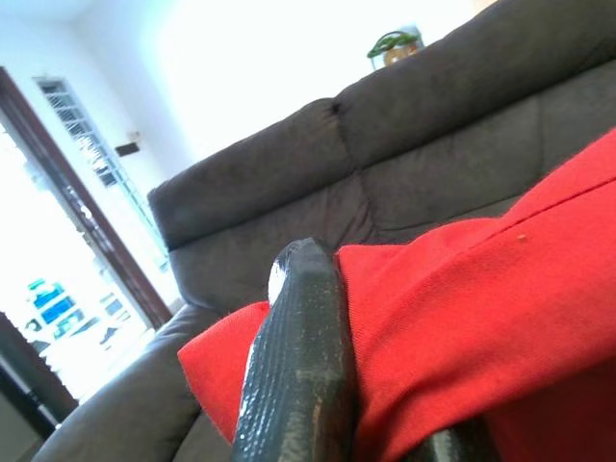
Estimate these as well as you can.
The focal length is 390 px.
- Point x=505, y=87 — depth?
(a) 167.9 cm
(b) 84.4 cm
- (b) 84.4 cm
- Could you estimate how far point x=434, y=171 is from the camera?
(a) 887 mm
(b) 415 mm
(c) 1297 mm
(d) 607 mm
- (a) 887 mm
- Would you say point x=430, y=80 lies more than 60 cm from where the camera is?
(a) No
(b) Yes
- (b) Yes
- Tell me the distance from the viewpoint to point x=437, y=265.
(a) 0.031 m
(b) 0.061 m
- (b) 0.061 m
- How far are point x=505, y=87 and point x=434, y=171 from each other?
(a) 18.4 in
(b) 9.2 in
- (b) 9.2 in
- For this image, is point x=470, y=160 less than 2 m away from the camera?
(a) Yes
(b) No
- (a) Yes
